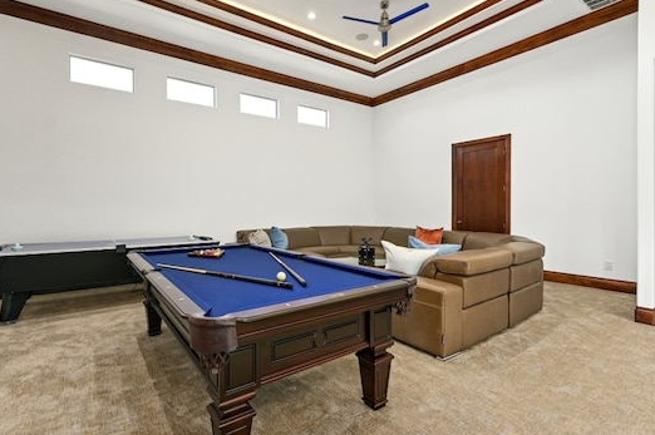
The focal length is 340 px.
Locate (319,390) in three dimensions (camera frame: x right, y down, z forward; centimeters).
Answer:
(-6, 111, 220)

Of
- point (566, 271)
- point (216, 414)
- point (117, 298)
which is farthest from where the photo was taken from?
point (566, 271)

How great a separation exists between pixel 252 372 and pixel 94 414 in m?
1.20

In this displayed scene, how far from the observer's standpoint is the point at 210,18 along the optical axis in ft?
14.6

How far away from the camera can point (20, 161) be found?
3981mm

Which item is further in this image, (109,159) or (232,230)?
(232,230)

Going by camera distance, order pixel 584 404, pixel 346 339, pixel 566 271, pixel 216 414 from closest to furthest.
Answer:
pixel 216 414
pixel 346 339
pixel 584 404
pixel 566 271

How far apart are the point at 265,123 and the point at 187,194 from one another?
2.00m

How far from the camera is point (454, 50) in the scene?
555 cm

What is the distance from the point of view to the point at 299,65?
5.95m

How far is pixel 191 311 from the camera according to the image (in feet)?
4.40

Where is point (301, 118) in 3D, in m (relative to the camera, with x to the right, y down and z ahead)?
(-0.56, -2.04, 6.86)

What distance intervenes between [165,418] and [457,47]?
600 cm

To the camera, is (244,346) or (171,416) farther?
(171,416)

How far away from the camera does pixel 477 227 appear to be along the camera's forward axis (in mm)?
6077

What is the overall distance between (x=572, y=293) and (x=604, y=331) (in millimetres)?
1419

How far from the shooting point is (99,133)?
4508 millimetres

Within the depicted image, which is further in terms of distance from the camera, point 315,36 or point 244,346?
point 315,36

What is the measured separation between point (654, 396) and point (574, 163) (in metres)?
3.72

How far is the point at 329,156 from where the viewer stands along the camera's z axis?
23.7 ft

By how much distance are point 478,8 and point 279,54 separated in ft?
9.71

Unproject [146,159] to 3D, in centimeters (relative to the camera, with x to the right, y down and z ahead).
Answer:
(-275, -87, 489)

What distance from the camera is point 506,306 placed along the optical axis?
10.6 feet
